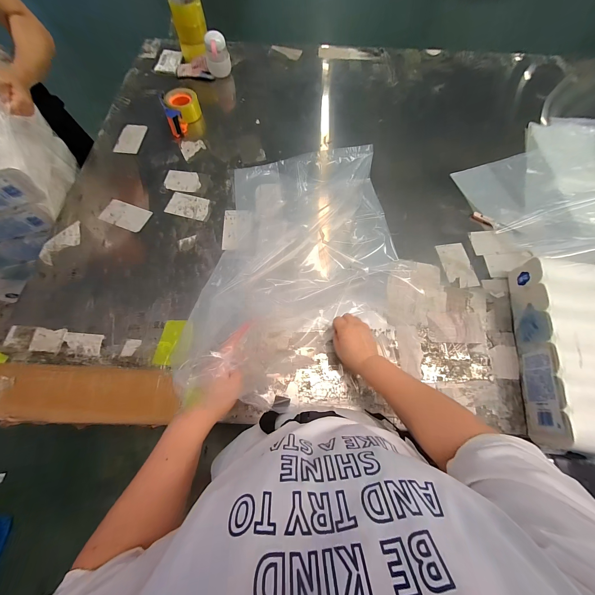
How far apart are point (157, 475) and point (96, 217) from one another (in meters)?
0.694

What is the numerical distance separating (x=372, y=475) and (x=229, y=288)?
0.335 metres

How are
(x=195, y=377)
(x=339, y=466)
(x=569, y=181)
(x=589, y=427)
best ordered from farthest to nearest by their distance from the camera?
(x=569, y=181), (x=589, y=427), (x=195, y=377), (x=339, y=466)

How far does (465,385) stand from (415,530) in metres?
0.461

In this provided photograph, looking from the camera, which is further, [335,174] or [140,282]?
[335,174]

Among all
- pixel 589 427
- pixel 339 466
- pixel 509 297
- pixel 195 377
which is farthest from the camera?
pixel 509 297

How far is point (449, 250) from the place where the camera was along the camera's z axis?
0.671 meters

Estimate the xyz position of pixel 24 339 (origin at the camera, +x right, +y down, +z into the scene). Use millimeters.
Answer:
(-600, 91, 560)

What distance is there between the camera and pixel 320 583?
6.49 inches

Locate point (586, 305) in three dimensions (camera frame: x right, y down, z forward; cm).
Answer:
(58.5, 1.7, 51.8)

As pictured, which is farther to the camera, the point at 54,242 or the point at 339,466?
the point at 54,242

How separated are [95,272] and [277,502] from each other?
0.693 metres

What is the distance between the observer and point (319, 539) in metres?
0.191

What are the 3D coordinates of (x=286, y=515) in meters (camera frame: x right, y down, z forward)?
(-0.008, 0.174, 0.205)

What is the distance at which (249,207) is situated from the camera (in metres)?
0.719

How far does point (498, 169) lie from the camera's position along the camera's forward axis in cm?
76.7

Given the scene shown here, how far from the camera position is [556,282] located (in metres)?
0.536

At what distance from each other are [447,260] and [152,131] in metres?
1.022

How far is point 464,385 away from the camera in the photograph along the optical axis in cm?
55.4

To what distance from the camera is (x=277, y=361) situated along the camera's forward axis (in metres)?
0.558

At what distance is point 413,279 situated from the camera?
0.636m

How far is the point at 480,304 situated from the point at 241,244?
0.618m

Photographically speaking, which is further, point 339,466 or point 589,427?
point 589,427
